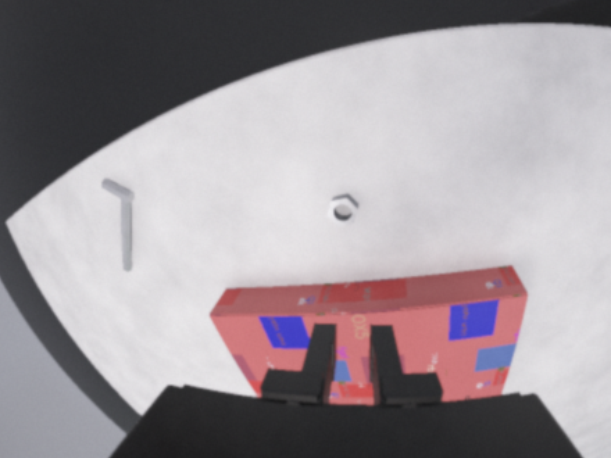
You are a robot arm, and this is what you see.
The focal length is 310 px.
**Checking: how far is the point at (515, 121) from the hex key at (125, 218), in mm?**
276 millimeters

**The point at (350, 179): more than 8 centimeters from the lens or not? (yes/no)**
yes

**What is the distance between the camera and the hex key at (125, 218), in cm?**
21.9 centimeters

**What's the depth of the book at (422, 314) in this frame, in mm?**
165 millimeters

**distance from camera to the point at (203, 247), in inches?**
8.7 inches

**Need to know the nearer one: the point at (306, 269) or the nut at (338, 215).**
the nut at (338, 215)

